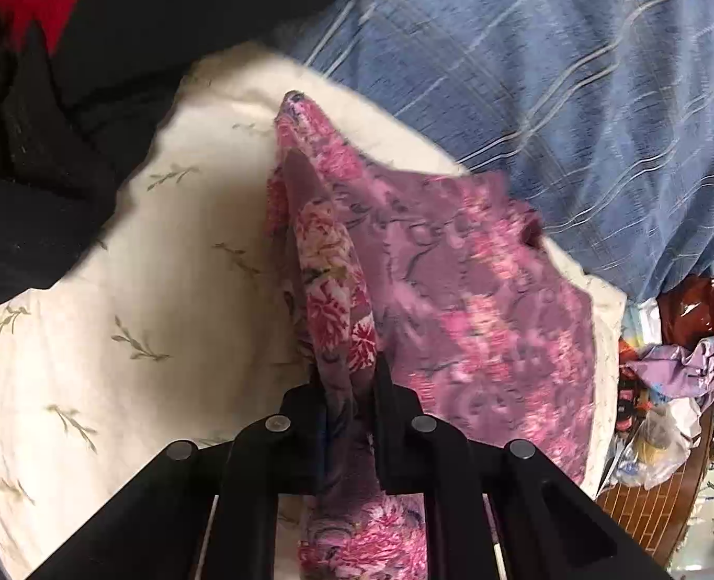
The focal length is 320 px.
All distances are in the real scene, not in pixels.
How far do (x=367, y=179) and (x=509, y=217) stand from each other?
5.02 inches

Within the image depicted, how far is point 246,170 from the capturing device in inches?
5.63

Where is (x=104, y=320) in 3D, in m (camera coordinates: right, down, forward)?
(-0.101, 0.013, 0.100)

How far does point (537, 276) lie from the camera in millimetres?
247

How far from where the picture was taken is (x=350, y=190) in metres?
0.159

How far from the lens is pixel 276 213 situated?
0.139m

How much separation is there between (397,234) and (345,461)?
117 mm

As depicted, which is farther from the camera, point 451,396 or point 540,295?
point 540,295

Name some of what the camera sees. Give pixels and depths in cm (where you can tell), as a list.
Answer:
- cream leaf-print sheet [105,344]: 9.8 cm
- blue striped garment [576,93]

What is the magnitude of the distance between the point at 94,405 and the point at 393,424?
11.6 centimetres

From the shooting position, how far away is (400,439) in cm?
7.3

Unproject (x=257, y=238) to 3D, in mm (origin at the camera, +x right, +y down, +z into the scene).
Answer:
(-46, -24, 142)

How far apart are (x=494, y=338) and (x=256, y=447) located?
0.183 m

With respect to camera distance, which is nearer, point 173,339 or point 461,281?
point 173,339

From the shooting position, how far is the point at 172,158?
0.403 feet

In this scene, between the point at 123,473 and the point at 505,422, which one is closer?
the point at 123,473

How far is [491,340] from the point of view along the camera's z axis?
0.202m

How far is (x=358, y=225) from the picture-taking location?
15.6 cm
